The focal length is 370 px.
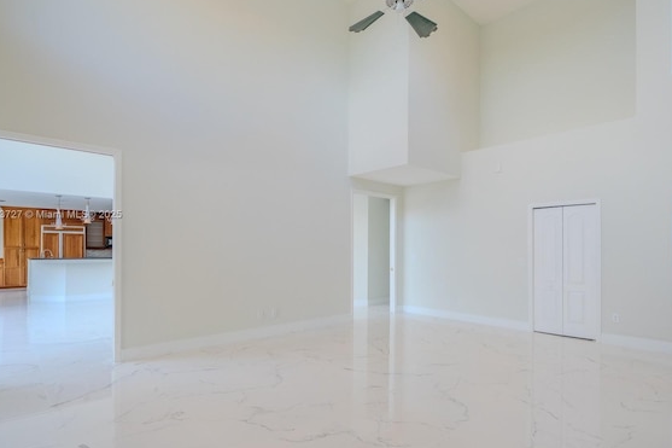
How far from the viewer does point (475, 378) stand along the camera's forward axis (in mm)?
3511

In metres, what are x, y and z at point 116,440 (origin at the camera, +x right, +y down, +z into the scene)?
(-1.40, 1.38, 2.49)

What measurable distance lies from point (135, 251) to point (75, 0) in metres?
2.61

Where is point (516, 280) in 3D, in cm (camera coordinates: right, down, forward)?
(278, 87, 560)

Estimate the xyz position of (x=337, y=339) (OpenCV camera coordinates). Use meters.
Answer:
(0.03, 1.55, 5.04)

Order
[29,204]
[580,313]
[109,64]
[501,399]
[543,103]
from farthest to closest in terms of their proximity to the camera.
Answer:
[29,204], [543,103], [580,313], [109,64], [501,399]

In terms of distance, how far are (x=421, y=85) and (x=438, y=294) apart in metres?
3.55

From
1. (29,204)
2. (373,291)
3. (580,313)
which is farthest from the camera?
(29,204)

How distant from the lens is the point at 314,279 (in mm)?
5830

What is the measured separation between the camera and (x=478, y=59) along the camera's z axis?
6.87 m

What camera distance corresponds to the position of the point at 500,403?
2933 millimetres

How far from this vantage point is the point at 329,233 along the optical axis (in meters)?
6.03

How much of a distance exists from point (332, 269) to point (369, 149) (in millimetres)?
2030

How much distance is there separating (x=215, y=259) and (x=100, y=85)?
226cm

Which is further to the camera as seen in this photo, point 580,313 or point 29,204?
point 29,204

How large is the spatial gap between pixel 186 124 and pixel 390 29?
331 centimetres

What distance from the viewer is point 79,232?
12.1m

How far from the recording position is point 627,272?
4.54m

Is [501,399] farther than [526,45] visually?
No

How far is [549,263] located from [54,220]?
13317 millimetres

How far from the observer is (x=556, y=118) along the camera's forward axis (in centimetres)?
592

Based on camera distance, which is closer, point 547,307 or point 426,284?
point 547,307

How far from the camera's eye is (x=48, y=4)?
145 inches
